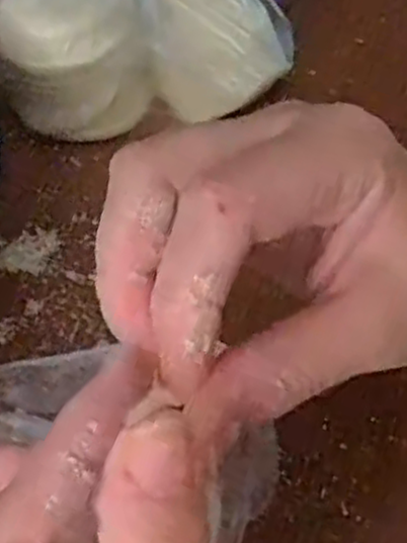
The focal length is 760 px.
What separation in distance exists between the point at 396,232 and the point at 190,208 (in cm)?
5.8

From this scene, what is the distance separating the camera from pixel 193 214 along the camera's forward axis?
16.8cm

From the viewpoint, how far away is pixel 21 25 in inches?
13.66

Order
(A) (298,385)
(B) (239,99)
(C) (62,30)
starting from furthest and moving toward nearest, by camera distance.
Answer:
(B) (239,99), (C) (62,30), (A) (298,385)

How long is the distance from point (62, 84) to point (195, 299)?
0.221m

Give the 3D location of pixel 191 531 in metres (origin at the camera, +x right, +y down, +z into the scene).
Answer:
(-0.002, 0.046, 0.141)

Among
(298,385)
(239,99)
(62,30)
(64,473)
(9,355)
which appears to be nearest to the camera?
(64,473)

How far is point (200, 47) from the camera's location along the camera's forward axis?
38.0cm

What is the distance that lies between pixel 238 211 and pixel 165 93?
0.222 meters

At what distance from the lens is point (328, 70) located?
59.5cm

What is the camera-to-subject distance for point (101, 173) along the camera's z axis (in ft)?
1.208

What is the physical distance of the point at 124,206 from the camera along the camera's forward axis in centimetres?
18.2

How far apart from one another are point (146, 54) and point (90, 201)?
7.7 centimetres

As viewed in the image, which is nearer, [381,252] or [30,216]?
[381,252]

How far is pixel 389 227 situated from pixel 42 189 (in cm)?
20.7

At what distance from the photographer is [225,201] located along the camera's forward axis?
165 mm

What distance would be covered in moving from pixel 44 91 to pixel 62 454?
0.780 ft

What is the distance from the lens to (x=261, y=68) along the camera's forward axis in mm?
384

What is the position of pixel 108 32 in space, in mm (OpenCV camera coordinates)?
(-45, -114, 350)

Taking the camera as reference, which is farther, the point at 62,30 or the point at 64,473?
the point at 62,30

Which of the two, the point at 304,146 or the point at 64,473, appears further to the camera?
the point at 304,146

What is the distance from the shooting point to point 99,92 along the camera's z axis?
36.0 cm

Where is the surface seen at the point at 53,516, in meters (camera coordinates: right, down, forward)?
(-0.030, 0.048, 0.155)
